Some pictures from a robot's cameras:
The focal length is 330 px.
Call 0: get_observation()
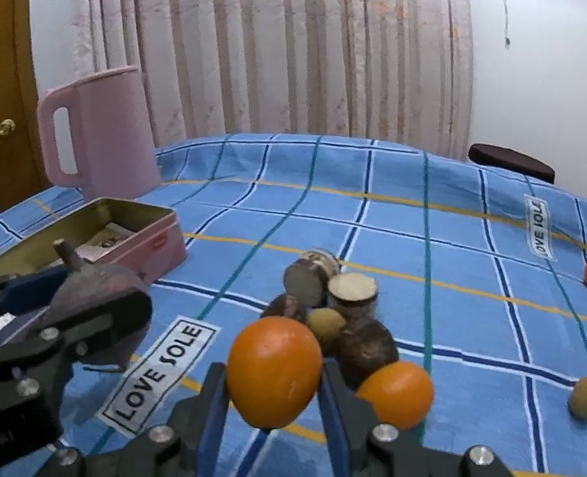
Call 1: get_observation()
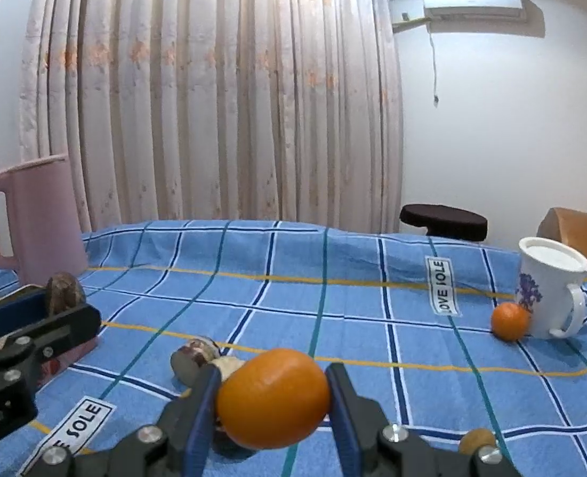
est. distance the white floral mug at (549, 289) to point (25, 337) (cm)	43
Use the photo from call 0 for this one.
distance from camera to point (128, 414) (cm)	14
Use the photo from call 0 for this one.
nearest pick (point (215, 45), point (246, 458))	point (246, 458)
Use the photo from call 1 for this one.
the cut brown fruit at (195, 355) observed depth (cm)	23
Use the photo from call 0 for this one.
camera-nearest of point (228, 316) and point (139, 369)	point (139, 369)
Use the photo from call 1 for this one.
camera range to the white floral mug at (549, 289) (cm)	27
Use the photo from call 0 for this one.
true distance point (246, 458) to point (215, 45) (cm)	123
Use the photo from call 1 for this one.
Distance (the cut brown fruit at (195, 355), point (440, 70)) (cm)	274
